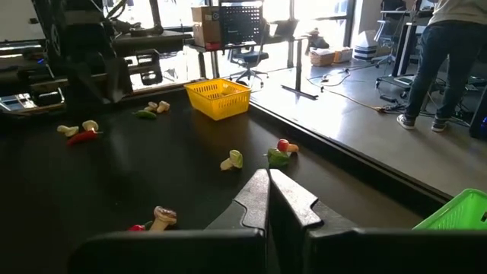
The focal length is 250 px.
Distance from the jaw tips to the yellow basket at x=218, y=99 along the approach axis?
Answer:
I'd say 43.4 cm.
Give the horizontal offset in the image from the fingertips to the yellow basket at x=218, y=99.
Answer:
Around 7.6 cm to the left.
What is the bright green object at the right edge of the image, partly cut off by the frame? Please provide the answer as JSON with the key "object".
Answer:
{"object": "basket"}
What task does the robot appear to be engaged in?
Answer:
Apparently picking up and sorting toy vegetables.
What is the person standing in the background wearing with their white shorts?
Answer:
The person is wearing dark trousers, not white shorts.
